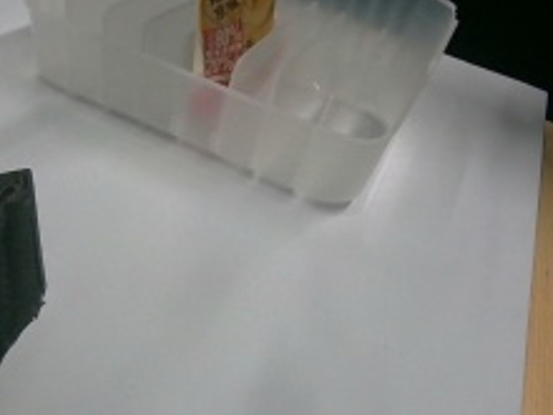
Q1. At which pixel can you see the bin, and how far away, in centimetres?
A1. [310, 154], 28 centimetres

